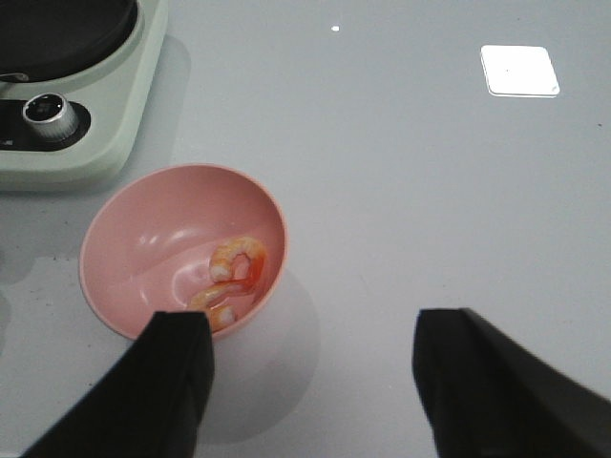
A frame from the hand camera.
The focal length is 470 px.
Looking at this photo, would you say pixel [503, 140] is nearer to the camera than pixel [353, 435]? no
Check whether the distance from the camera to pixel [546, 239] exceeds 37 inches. no
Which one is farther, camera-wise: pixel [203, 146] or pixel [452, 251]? Pixel [203, 146].
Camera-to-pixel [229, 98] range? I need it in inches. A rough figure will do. About 18 inches.
